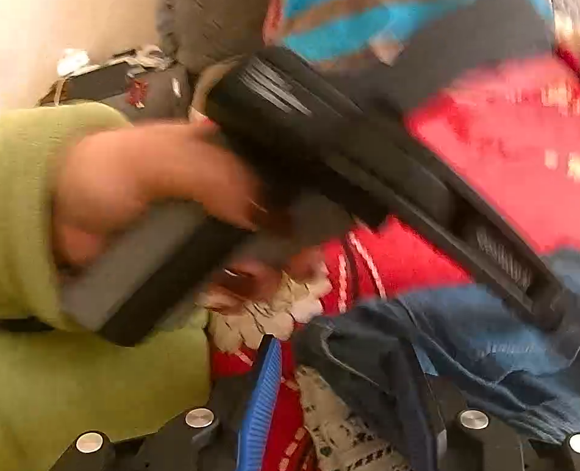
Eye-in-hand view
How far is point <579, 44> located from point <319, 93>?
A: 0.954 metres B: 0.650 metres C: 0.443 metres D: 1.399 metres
A: 0.954 metres
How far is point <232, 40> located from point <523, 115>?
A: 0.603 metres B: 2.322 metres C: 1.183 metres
A: 0.603 metres
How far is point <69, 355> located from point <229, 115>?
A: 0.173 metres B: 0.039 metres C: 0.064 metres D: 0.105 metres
A: 0.173 metres
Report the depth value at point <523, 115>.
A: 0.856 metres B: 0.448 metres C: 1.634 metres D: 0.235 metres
B: 0.448 metres
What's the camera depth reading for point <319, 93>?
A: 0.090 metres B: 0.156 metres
A: 0.090 metres
